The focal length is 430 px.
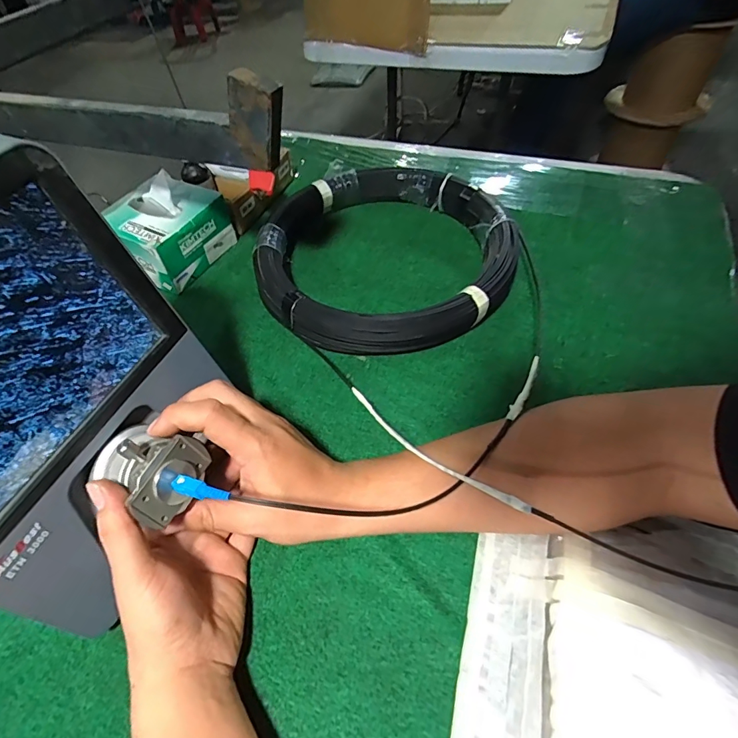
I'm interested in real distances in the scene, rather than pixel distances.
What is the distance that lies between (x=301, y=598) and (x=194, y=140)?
14.73 inches

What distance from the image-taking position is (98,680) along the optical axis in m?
0.295

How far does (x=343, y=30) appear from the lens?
0.969 metres

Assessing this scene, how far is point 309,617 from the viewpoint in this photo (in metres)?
0.315

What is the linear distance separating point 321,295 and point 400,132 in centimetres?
183.3

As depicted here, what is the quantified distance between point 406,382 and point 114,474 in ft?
0.857

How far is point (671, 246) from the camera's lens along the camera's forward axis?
522mm

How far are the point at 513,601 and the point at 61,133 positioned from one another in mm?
565

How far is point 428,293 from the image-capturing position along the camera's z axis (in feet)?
1.632

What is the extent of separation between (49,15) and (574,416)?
690 millimetres

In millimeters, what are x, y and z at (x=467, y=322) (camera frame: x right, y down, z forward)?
(95, -47, 429)

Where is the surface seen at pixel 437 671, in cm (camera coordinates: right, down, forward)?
(4.3, 19.6, 29.4)

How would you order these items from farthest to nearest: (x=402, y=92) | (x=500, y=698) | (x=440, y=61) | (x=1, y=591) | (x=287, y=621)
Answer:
(x=402, y=92)
(x=440, y=61)
(x=287, y=621)
(x=500, y=698)
(x=1, y=591)

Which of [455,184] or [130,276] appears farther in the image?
[455,184]

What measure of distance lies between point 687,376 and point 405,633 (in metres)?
0.329

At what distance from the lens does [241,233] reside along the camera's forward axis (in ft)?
1.861

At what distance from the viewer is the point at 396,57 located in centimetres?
98.0

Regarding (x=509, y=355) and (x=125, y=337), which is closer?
(x=125, y=337)

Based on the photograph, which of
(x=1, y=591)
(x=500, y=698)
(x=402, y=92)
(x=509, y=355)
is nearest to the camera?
(x=1, y=591)

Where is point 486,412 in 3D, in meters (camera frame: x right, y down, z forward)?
(0.106, 0.038, 0.403)

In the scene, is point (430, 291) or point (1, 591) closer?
point (1, 591)

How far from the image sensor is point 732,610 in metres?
0.285

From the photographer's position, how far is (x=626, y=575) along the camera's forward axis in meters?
0.294
